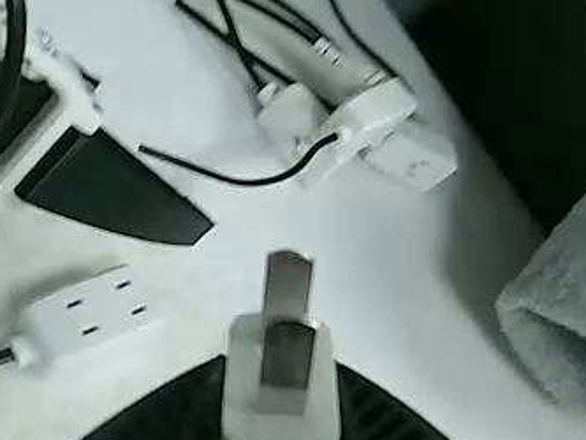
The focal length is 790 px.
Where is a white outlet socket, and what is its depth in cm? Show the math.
Position in the image: (87, 308)
Opposite edges: (10, 346), (145, 288)
Apparent size = sqrt((145 - 10)^2 + (346 - 288)^2) = 147 px
Real size ≈ 5.7 cm
Distance = focal length * real size / apparent size = 790 * 5.7 / 147 = 30.6 cm
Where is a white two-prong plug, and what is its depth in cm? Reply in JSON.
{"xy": [280, 374], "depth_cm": 11.7}
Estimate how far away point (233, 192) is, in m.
0.39
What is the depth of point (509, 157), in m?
0.54
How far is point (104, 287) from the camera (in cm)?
31.3
